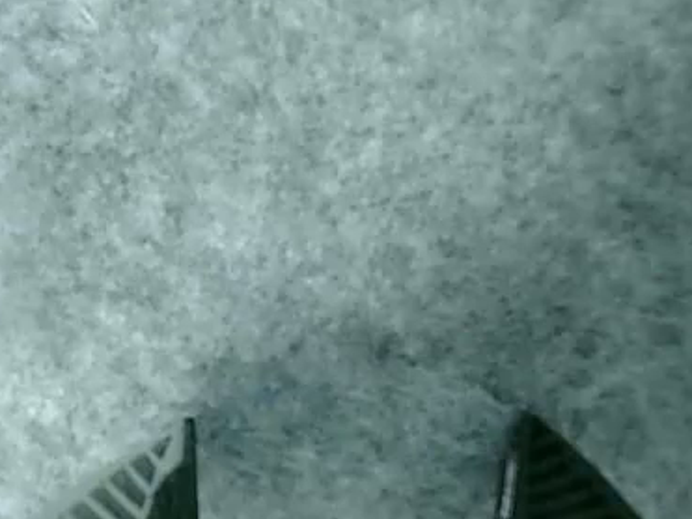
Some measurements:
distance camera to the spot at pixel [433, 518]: 12.6cm
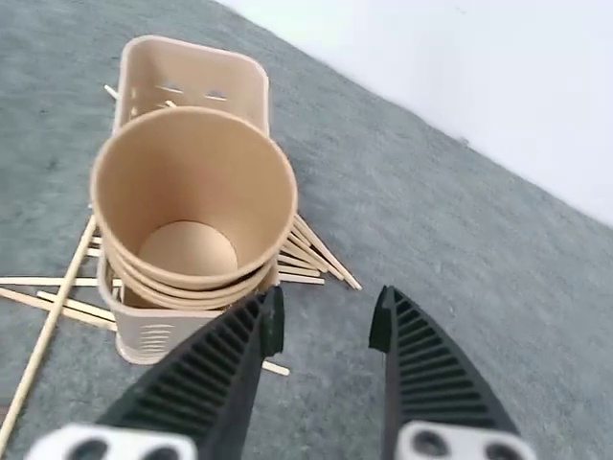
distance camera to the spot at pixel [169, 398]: 9.0cm
